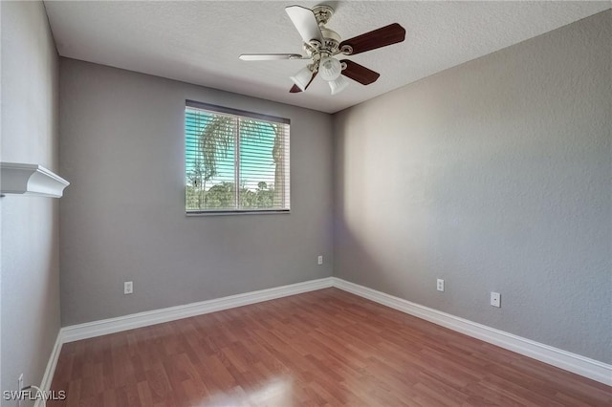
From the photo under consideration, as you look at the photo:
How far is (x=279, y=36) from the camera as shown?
7.36 feet

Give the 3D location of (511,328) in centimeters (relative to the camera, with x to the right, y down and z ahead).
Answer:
(165, 100, 240)

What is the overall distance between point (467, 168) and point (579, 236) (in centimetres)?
95

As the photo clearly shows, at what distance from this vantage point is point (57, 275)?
96.0 inches

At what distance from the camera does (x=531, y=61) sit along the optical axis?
2.27 metres

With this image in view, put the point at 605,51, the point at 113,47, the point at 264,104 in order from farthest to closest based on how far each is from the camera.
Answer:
the point at 264,104, the point at 113,47, the point at 605,51

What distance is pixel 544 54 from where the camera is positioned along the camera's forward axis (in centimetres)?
221

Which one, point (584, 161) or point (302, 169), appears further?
point (302, 169)

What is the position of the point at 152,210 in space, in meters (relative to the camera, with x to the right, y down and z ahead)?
(-1.50, 0.07, 2.91)

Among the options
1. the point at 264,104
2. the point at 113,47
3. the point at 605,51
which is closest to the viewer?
the point at 605,51

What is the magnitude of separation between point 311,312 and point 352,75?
7.77 feet

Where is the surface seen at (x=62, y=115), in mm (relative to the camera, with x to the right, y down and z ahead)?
(-2051, -745, 2516)

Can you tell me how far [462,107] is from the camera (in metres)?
2.73

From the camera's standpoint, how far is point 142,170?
286 cm

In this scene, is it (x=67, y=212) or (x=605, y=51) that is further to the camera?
(x=67, y=212)

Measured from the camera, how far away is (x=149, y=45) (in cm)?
236

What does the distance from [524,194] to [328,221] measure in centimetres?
239

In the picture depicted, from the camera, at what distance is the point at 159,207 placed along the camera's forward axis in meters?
2.95

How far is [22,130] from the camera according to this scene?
140 centimetres

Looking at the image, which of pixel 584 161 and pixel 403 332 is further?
pixel 403 332

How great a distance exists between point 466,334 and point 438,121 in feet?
6.56

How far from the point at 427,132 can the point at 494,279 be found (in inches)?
58.9

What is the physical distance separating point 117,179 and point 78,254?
723 mm
